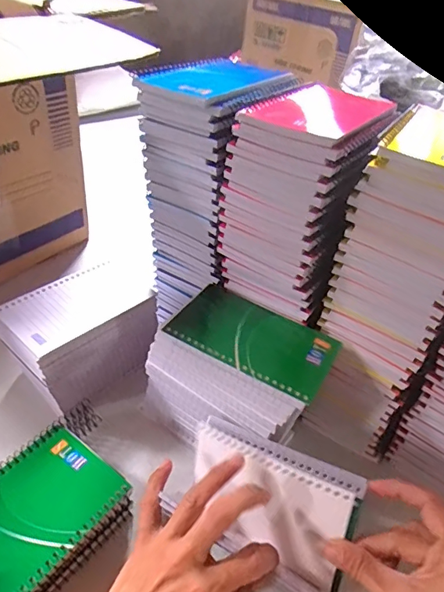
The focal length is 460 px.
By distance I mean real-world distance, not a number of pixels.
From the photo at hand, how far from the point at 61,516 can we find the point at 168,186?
0.284m

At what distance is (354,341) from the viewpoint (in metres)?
0.384

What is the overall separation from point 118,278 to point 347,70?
618mm

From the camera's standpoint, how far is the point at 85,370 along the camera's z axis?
0.430m

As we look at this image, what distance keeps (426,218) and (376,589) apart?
241 mm

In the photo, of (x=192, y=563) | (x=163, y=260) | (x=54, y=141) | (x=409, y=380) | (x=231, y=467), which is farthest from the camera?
(x=54, y=141)

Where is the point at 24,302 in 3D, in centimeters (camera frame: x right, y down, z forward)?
(-18.8, 0.6, 43.4)

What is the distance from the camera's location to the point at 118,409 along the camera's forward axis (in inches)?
18.31

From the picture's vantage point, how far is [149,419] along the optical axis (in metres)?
0.461

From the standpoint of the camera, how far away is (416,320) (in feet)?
1.114

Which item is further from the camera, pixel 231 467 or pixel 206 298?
pixel 206 298

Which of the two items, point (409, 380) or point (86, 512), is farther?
point (409, 380)

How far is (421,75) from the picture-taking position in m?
0.852

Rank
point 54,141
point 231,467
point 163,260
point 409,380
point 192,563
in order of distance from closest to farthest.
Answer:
1. point 192,563
2. point 231,467
3. point 409,380
4. point 163,260
5. point 54,141

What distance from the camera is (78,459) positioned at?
0.369 meters

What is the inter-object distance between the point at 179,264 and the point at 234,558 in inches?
10.96

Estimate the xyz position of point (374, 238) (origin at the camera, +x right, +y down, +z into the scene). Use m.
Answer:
(0.112, -0.042, 0.335)

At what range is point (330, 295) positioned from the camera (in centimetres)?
38.0

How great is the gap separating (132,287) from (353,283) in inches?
10.30

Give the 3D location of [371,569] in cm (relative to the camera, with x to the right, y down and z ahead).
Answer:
(9.8, 17.8, 29.8)

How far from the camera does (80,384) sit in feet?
1.435

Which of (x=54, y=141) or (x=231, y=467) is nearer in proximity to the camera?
(x=231, y=467)

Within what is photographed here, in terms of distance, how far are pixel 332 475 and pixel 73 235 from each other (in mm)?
473
